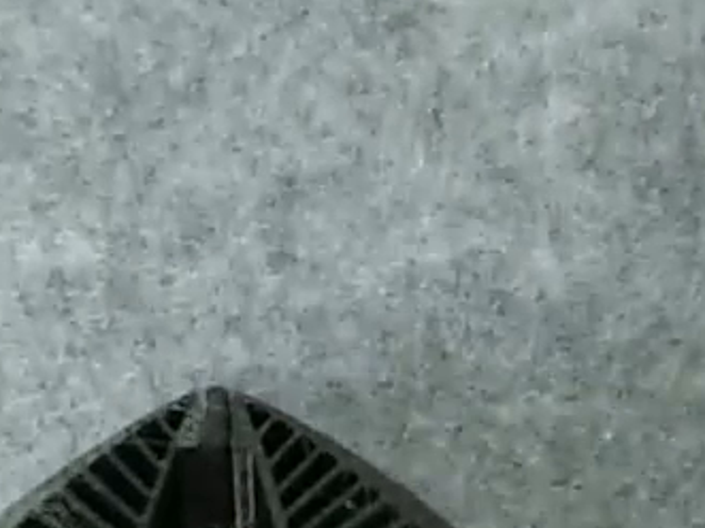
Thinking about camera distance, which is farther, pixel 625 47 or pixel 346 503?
pixel 625 47

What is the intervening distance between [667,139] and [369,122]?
42 mm

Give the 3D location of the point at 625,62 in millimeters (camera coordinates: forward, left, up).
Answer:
(143, -39, 29)

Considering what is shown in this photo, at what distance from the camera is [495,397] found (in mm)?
142

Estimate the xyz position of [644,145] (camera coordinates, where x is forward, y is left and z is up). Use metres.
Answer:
(0.143, -0.041, 0.017)

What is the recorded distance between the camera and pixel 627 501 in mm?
140

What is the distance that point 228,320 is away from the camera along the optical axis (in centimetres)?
14.4

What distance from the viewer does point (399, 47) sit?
14.5cm

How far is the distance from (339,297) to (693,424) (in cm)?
5.2

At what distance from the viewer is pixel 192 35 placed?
0.477ft

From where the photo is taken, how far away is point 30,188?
145mm

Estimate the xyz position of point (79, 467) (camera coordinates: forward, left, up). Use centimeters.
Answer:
(10.8, 3.1, -2.3)

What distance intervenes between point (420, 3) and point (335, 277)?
0.04 m

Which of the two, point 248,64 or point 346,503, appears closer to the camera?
point 346,503

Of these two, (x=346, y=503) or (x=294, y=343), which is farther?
(x=294, y=343)

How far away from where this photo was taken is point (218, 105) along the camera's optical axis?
0.476ft

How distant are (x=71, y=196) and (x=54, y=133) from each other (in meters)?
0.01

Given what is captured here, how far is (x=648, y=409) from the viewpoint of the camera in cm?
14.1

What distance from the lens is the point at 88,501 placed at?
106 mm

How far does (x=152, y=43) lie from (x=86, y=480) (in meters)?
0.07

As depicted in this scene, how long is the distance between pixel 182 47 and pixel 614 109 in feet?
0.21
